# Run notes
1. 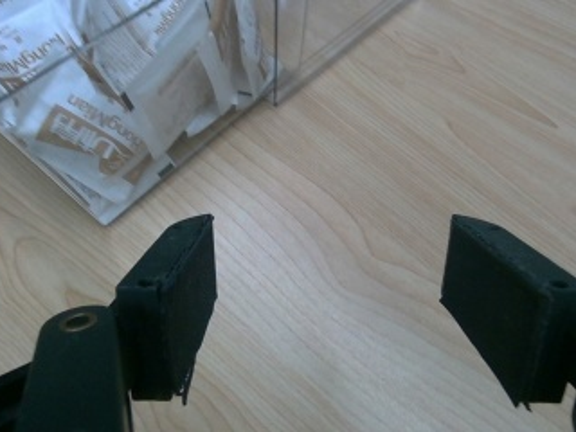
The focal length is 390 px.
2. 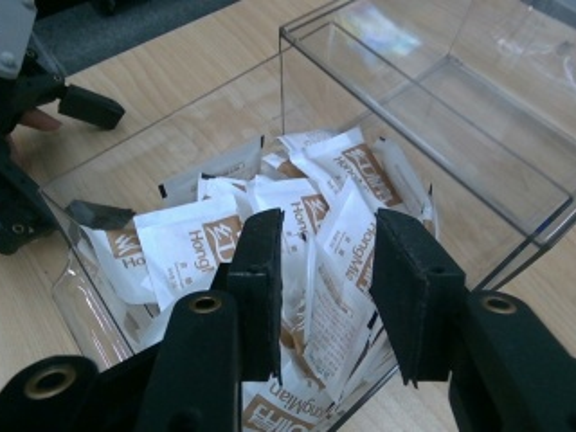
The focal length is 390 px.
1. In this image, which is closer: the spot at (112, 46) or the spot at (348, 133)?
spot at (348, 133)
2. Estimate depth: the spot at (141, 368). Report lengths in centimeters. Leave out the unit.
6.5
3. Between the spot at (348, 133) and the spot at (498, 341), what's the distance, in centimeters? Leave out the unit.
18.4
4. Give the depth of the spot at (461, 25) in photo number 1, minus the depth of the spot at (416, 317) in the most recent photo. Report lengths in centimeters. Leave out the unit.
22.5
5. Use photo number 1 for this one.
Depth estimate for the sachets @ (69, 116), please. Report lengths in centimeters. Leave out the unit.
17.2
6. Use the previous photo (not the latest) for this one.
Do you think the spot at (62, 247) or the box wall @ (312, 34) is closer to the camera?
spot at (62, 247)
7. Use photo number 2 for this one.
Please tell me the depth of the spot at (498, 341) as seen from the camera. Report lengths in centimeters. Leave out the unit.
5.9
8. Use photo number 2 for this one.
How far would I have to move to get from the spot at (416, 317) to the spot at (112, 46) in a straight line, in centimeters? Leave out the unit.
133.2
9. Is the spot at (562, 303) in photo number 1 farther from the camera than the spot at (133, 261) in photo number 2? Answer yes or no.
No.
